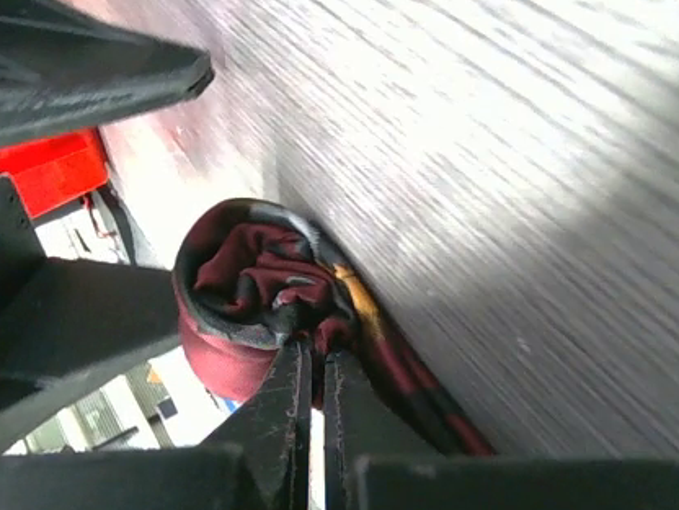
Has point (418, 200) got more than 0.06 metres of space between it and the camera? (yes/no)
yes
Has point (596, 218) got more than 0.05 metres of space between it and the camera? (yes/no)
yes
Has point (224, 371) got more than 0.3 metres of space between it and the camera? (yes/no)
no
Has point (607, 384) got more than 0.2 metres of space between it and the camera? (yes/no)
no
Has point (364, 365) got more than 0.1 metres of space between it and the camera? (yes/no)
yes
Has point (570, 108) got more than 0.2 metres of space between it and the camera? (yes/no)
no
